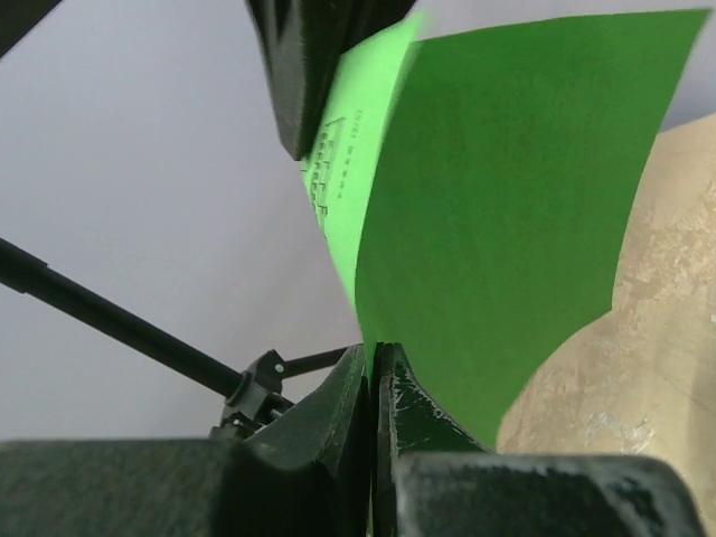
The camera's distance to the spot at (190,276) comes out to 706 mm.
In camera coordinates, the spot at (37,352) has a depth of 625 mm.
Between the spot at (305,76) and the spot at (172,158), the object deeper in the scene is the spot at (172,158).
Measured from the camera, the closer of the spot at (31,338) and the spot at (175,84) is the spot at (31,338).
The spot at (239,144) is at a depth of 751 mm.
